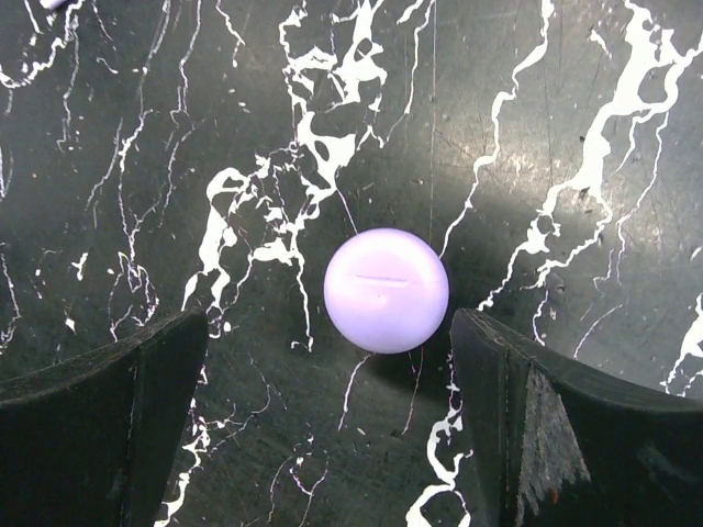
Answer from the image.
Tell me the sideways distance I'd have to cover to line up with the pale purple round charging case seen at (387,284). Right: 0.021m.
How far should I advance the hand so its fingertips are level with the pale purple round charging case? 0.016m.
